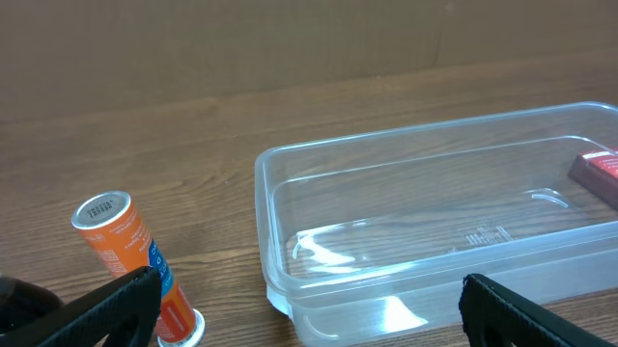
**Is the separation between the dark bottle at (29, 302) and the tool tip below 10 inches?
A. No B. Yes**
B

